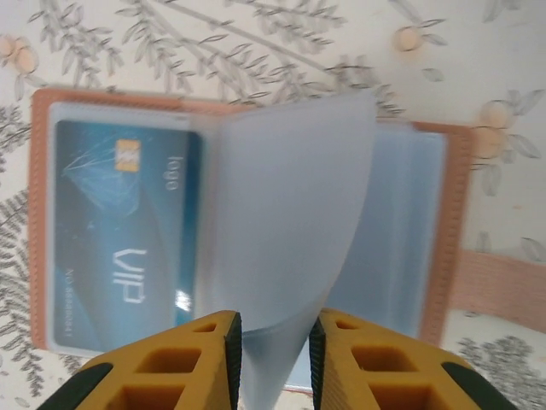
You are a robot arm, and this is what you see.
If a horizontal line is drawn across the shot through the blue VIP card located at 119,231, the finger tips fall below it.
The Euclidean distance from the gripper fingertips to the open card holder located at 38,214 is 10.8 cm.
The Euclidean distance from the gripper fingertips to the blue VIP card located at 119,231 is 7.2 cm.
